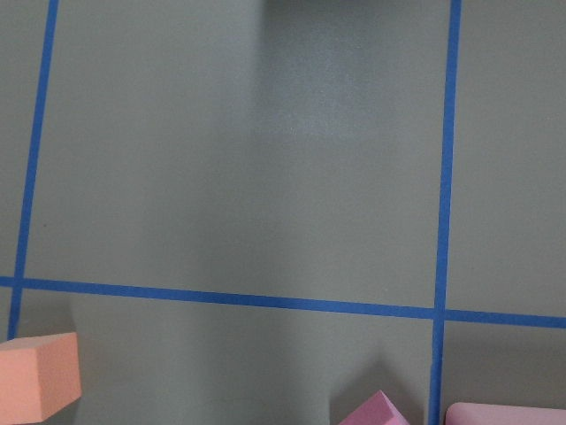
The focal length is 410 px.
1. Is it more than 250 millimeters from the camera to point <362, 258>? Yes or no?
Yes.
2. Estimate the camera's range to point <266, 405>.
Its depth is about 37.6 centimeters.
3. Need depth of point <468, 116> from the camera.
Around 38.3 centimeters.
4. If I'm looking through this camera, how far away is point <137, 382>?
38.4 centimeters, roughly.
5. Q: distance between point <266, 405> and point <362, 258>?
Estimated: 16.1 centimeters.
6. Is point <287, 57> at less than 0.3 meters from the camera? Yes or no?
No.
